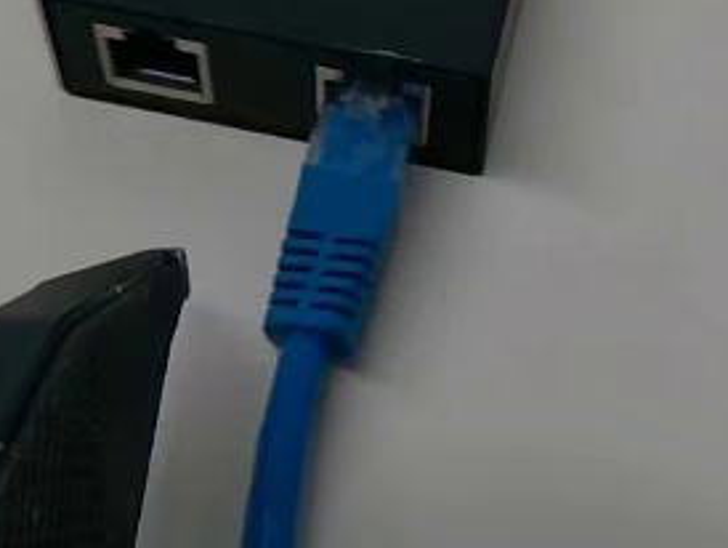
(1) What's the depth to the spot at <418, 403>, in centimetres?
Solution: 11.6cm
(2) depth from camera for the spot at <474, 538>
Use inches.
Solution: 4.2in
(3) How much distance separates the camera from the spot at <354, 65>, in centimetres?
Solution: 12.3cm
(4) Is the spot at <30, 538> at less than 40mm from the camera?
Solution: No
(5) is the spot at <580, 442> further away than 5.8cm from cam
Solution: Yes
